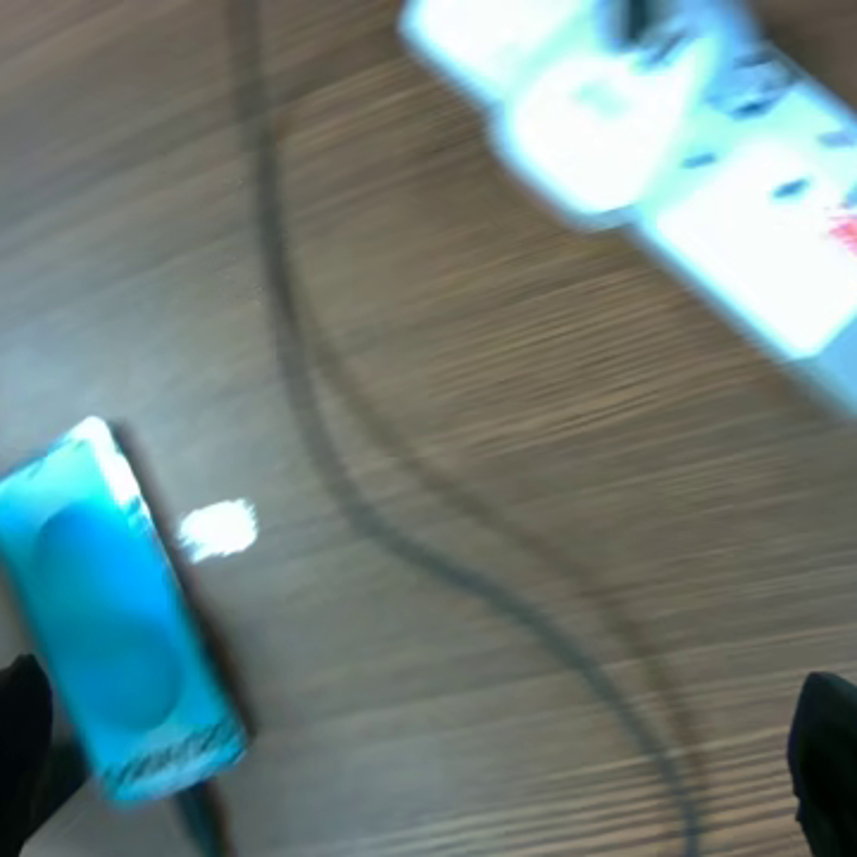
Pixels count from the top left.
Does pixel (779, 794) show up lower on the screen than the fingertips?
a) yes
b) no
a) yes
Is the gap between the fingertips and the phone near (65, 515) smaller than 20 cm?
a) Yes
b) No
b) No
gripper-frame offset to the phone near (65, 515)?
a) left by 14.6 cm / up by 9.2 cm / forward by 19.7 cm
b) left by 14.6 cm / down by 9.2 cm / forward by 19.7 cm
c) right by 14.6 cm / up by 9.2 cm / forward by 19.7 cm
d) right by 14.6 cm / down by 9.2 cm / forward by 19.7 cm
b) left by 14.6 cm / down by 9.2 cm / forward by 19.7 cm
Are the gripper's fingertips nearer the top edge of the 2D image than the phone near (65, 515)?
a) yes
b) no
b) no
